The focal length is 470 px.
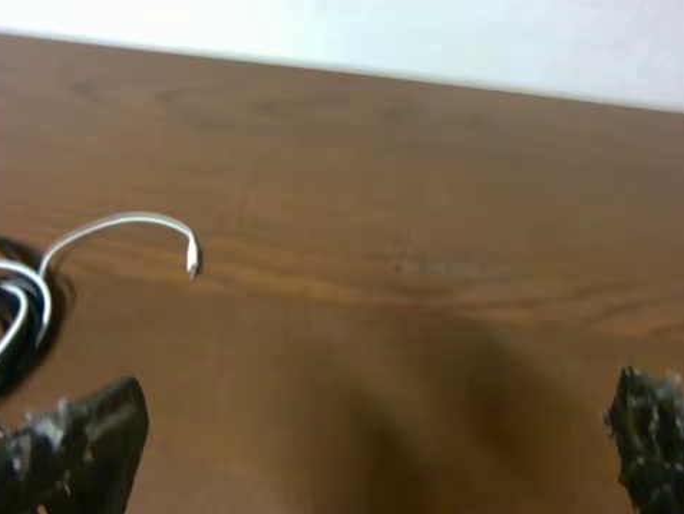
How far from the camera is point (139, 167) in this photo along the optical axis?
1.354ft

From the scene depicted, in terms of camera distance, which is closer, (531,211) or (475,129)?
(531,211)

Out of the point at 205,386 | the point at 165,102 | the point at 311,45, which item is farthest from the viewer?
the point at 311,45

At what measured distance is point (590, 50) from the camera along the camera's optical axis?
20.34 inches

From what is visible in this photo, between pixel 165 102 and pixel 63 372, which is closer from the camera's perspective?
pixel 63 372

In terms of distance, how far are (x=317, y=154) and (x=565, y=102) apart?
325 mm

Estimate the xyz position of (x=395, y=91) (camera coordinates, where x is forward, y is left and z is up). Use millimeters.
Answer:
(539, -63, 193)

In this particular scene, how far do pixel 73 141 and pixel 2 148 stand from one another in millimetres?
56

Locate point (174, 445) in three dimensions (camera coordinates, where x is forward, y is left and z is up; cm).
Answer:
(25.2, 8.9, -10.0)

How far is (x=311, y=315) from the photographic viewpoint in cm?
31.5

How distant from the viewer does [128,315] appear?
30.8 centimetres

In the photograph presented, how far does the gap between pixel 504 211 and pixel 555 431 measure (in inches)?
7.77

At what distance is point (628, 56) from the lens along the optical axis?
515 mm

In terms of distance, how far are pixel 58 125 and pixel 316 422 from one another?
1.251 feet

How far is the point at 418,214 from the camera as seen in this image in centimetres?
39.1

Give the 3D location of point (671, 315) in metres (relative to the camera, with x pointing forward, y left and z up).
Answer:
(0.327, -0.243, -0.043)

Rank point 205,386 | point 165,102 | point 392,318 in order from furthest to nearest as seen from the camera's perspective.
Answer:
point 165,102, point 392,318, point 205,386

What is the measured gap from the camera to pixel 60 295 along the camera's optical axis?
0.316 metres

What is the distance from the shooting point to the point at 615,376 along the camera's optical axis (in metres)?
0.290

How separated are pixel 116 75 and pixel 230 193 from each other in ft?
0.803

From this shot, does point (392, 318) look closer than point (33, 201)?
Yes

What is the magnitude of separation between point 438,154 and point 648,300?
0.225 meters

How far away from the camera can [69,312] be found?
0.308 m
